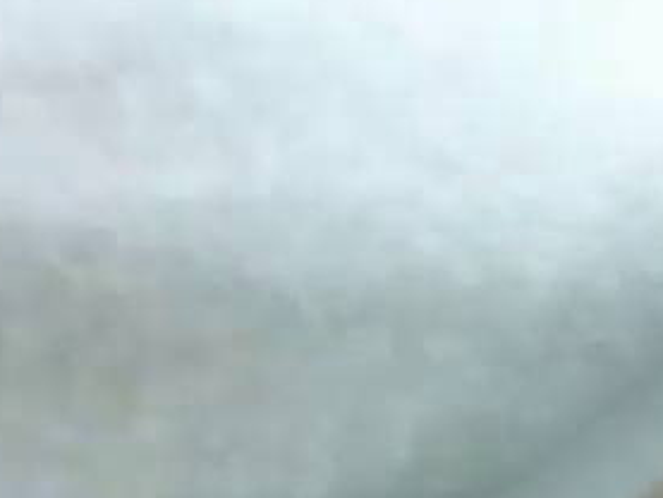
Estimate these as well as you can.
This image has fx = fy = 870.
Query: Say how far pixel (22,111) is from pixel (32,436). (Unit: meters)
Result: 0.027m.
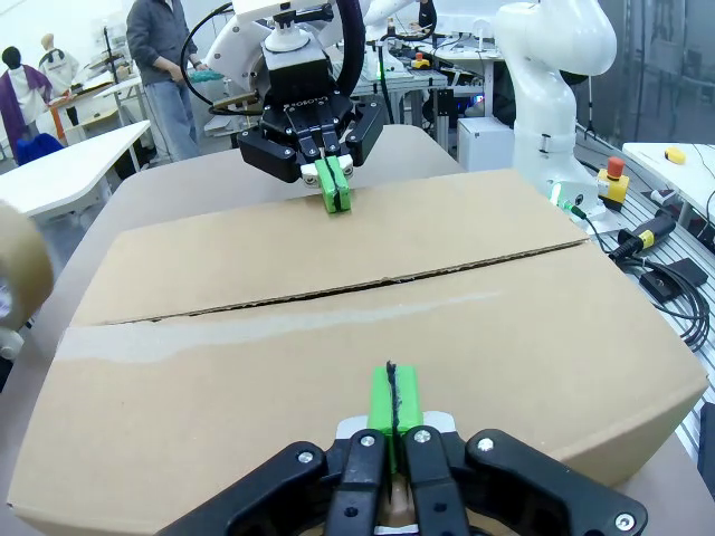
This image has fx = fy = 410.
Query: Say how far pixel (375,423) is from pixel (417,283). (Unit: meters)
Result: 0.118m.
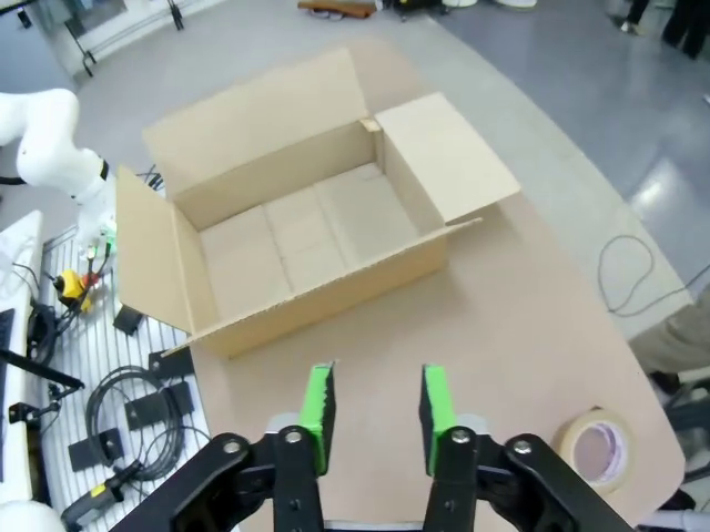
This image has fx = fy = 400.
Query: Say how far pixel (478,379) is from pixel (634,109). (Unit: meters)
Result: 2.334m.
